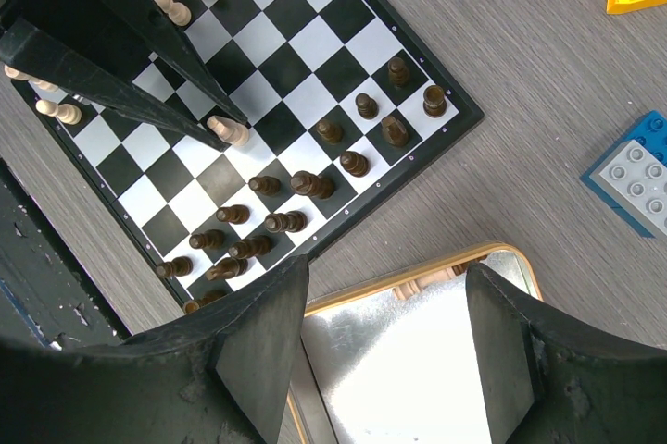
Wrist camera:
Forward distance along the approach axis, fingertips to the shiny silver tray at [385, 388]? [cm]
1.8 cm more.
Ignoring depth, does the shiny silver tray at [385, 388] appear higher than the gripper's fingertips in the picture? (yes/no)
No.
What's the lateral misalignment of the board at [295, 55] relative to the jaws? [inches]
2.8 in to the left.
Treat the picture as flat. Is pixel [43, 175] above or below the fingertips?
In the picture, pixel [43, 175] is above the fingertips.
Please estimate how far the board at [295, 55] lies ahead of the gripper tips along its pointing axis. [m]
About 0.214 m along the axis.
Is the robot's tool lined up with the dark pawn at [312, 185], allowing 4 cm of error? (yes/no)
no
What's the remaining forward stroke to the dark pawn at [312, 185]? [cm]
Something like 10.4 cm.
